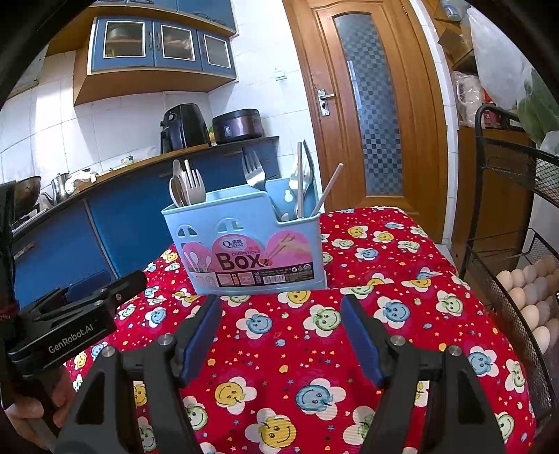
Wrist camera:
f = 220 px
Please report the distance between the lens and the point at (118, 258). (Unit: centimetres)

53.6 centimetres

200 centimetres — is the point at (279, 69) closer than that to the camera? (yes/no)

yes

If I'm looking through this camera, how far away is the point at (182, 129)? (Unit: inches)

34.8 inches

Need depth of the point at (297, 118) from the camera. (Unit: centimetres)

124.5 centimetres

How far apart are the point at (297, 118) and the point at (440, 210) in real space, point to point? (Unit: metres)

1.118 metres

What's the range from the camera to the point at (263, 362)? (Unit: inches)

7.1 inches

